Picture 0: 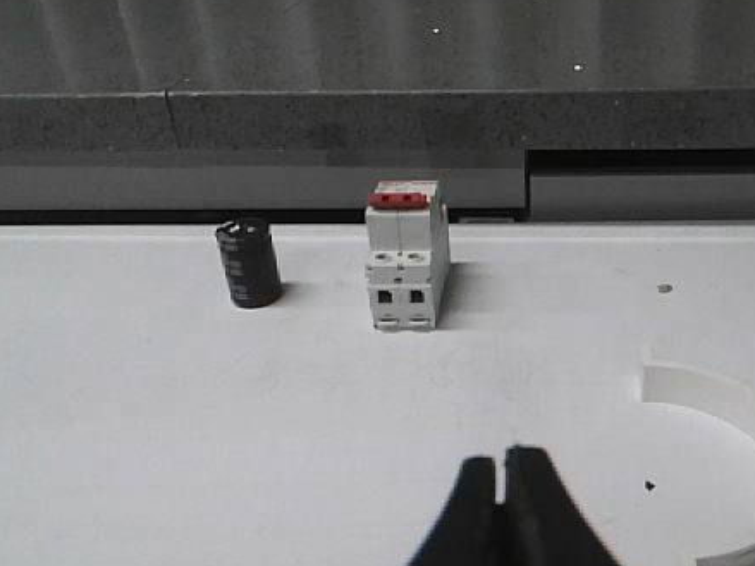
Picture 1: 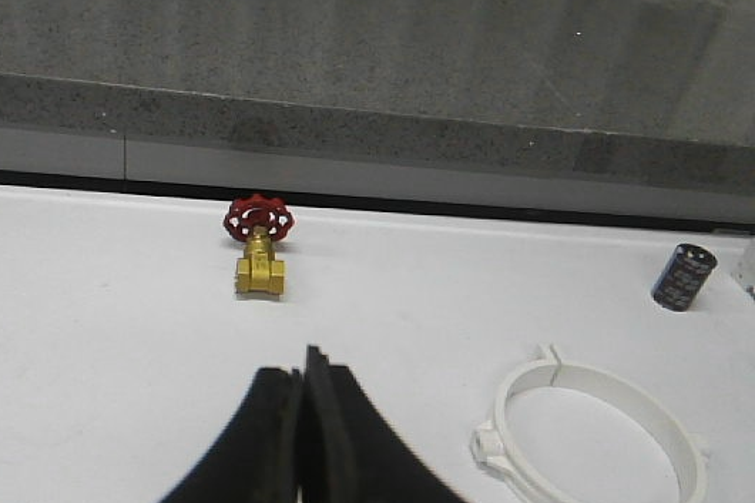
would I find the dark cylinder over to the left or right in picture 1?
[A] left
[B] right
[B]
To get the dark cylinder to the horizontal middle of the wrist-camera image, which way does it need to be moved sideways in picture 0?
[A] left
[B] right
[B]
